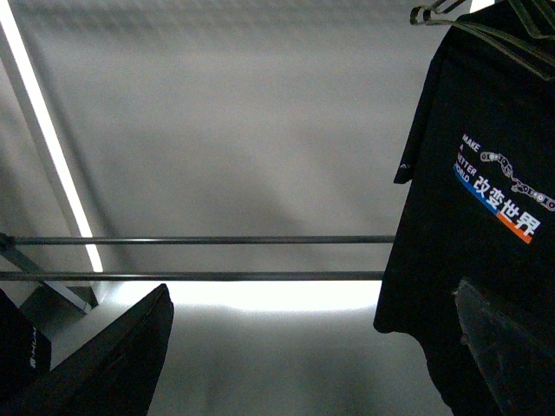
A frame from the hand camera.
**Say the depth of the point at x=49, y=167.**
1346 mm

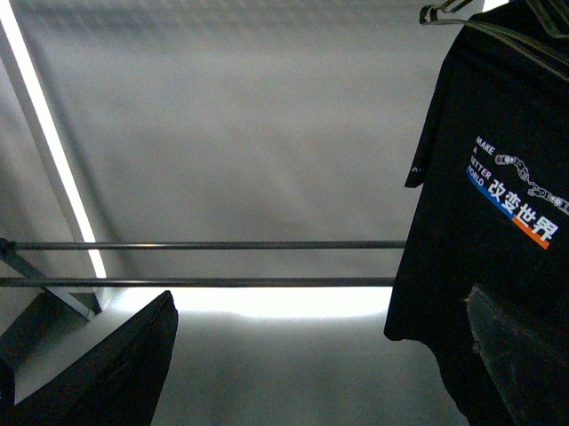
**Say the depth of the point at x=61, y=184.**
1384 mm

